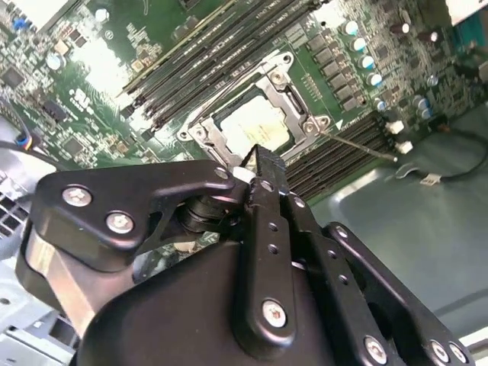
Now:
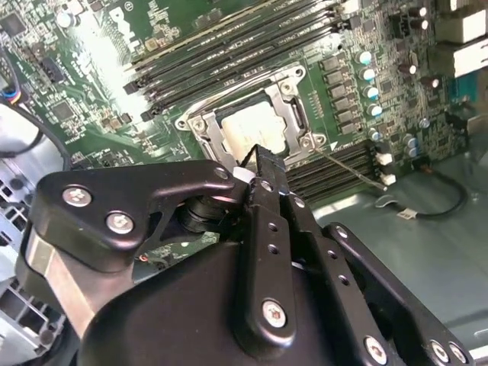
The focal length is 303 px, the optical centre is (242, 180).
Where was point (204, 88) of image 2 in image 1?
[197, 95]
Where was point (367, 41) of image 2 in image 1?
[350, 10]
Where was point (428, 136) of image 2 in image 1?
[439, 93]
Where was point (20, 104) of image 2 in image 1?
[34, 148]
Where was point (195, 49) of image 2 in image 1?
[180, 60]
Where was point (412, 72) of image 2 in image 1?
[406, 30]
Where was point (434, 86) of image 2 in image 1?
[433, 40]
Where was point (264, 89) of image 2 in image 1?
[255, 84]
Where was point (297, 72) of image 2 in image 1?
[285, 58]
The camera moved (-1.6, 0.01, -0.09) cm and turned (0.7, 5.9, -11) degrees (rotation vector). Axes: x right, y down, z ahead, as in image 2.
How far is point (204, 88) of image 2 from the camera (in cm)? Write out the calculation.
Match in image 1: (197, 95)
Lens distortion: small
Corrected for the turn = (197, 95) rotated by (-0.7, -5.9, 11) degrees = (182, 87)
Shift in x = 182 - 204 = -22 px
Pixels from centre = 182 - 242 = -60 px
Depth = (focal length * move right - pixels from centre * move ahead) / shift = (303 * (-1.6) - (-60) * (-0.09)) / (-22) = (-484.8 - 5.4) / (-22) = -490.2 / (-22) = 22.3 cm
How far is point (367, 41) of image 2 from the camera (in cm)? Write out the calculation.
Match in image 1: (350, 10)
Lens distortion: small
Corrected for the turn = (350, 10) rotated by (-0.7, -5.9, 11) degrees = (344, 40)
Shift in x = 344 - 367 = -23 px
Pixels from centre = 344 - 242 = 102 px
Depth = (focal length * move right - pixels from centre * move ahead) / shift = (303 * (-1.6) - 102 * (-0.09)) / (-23) = (-484.8 - (-9.18)) / (-23) = -475.62 / (-23) = 20.7 cm
